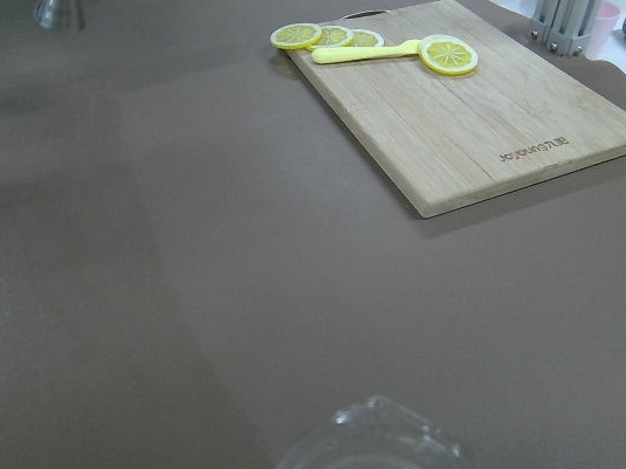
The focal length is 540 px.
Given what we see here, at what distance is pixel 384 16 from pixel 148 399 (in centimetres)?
51.8

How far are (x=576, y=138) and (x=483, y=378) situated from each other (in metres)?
0.255

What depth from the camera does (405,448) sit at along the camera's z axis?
0.940ft

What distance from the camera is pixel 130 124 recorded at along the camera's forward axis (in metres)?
0.516

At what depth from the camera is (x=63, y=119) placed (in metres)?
0.523

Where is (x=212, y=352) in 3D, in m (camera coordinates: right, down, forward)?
(-0.062, 0.073, 0.338)

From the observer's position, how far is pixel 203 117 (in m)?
0.524

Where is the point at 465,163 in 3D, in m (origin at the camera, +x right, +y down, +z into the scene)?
(0.125, -0.059, 0.442)

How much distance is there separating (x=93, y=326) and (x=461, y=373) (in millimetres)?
234

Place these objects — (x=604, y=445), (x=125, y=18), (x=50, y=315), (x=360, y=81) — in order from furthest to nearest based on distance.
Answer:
(x=125, y=18), (x=360, y=81), (x=50, y=315), (x=604, y=445)

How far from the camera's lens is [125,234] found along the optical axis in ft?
1.350

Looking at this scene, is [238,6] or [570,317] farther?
[238,6]

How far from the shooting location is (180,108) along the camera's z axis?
1.758ft

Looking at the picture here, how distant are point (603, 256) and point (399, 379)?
0.187 m

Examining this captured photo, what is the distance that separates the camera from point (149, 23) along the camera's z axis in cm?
67.4

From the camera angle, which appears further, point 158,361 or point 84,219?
point 84,219

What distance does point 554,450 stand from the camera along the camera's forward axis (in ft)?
0.960

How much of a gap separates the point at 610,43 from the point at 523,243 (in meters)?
0.636

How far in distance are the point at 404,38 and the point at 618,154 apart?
26.4 cm

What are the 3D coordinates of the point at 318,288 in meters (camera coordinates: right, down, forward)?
(0.004, 0.037, 0.373)

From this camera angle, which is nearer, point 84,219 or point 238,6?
point 84,219

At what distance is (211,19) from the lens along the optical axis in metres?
0.681

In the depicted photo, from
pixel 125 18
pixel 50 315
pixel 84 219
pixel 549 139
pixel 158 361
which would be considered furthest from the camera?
pixel 125 18
